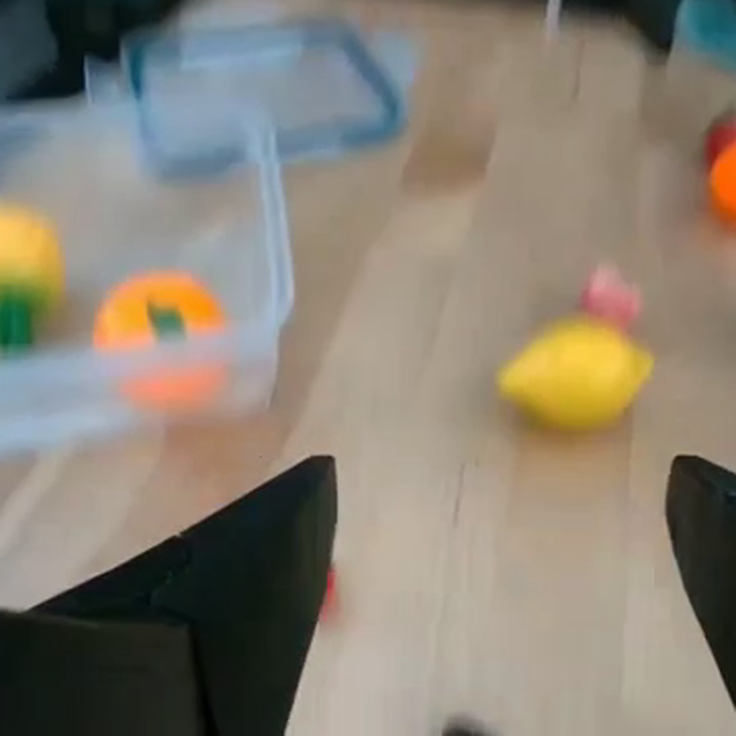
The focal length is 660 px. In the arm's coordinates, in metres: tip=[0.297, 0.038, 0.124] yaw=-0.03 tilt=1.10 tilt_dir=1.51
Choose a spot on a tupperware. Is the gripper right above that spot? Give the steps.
Tupperware: at (37, 389)
Where the gripper would land: (444, 723)
Offset right in the picture ≈ -0.139 m
Offset up in the picture ≈ 0.087 m
Picture right, in the arm's axes = (cos(yaw), sin(yaw)) = (cos(-0.03), sin(-0.03)) = (1.000, -0.030)
Picture up, in the arm's axes = (-sin(yaw), cos(yaw)) = (0.030, 1.000)
Move = offset right * picture right + offset up * picture up = -0.139 * (1.000, -0.030) + 0.087 * (0.030, 1.000) = (-0.136, 0.091) m
Goal = tip + move = (0.297, 0.038) + (-0.136, 0.091) = (0.161, 0.129) m
Distance to move = sqrt((-0.136)^2 + 0.091^2) = 0.164 m
Lined up (within 0.02 m)? 0.164 >= 0.02, so no
